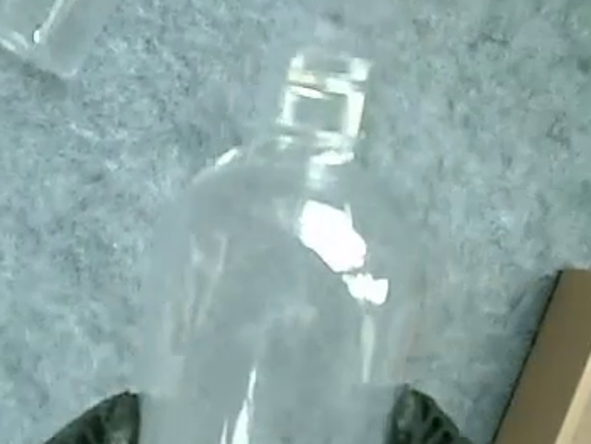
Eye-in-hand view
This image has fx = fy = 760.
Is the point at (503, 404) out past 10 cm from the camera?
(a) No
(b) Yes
b
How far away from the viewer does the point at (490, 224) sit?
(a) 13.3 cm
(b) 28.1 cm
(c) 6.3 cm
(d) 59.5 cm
b
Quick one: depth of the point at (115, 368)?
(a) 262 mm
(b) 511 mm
a
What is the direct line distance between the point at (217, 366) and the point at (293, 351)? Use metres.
0.015 m
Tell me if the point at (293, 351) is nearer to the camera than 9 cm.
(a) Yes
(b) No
b
